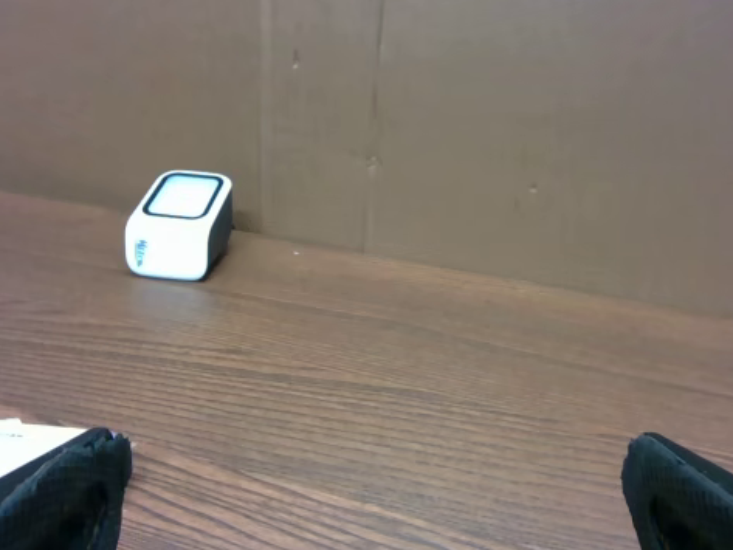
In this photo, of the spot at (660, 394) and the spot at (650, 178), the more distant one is the spot at (650, 178).
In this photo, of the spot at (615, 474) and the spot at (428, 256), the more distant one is the spot at (428, 256).
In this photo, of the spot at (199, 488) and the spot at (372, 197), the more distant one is the spot at (372, 197).
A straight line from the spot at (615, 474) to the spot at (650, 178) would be 34.4cm long.
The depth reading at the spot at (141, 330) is 46.6cm.
